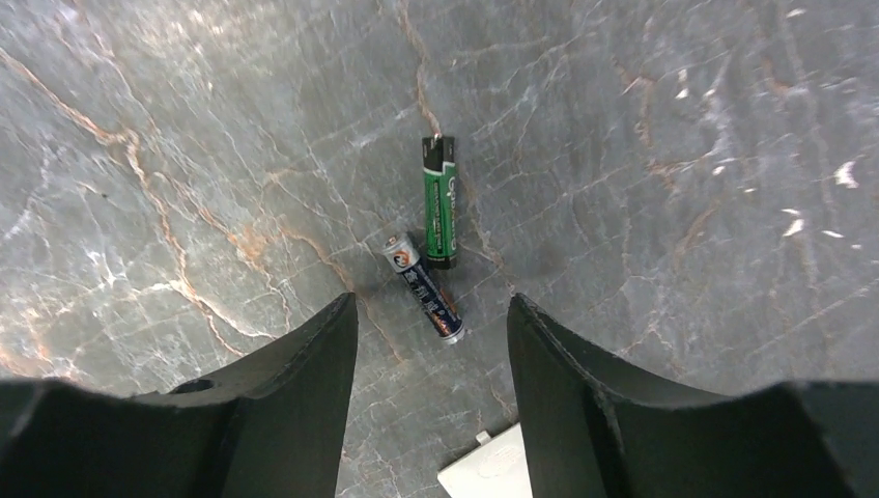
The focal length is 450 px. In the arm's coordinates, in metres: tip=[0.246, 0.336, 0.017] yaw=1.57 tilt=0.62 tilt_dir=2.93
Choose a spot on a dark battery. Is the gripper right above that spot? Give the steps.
Dark battery: at (426, 288)
Where the gripper would land: (432, 300)
Offset right in the picture ≈ -0.002 m
Offset up in the picture ≈ 0.004 m
Picture right, in the arm's axes = (cos(yaw), sin(yaw)) = (cos(1.57), sin(1.57)) = (0.001, 1.000)
Picture up, in the arm's axes = (-sin(yaw), cos(yaw)) = (-1.000, 0.001)
Move = offset right × picture right + offset up × picture up = -0.002 × (0.001, 1.000) + 0.004 × (-1.000, 0.001) = (-0.004, -0.002) m
Target = tip + move = (0.246, 0.336) + (-0.004, -0.002) = (0.242, 0.334) m
Length of the move = √((-0.004)² + (-0.002)²) = 0.004 m
Lined up (within 0.02 m)? 0.004 < 0.02, so yes
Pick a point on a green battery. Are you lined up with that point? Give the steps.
Green battery: at (440, 202)
Where the gripper would land: (432, 300)
Offset right in the picture ≈ 0.003 m
Offset up in the picture ≈ 0.033 m
Picture right, in the arm's axes = (cos(yaw), sin(yaw)) = (cos(1.57), sin(1.57)) = (0.001, 1.000)
Picture up, in the arm's axes = (-sin(yaw), cos(yaw)) = (-1.000, 0.001)
Move = offset right × picture right + offset up × picture up = 0.003 × (0.001, 1.000) + 0.033 × (-1.000, 0.001) = (-0.033, 0.003) m
Target = tip + move = (0.246, 0.336) + (-0.033, 0.003) = (0.213, 0.339) m
Length of the move = √((-0.033)² + 0.003²) = 0.033 m
Lined up (within 0.02 m)? 0.033 ≥ 0.02, so no
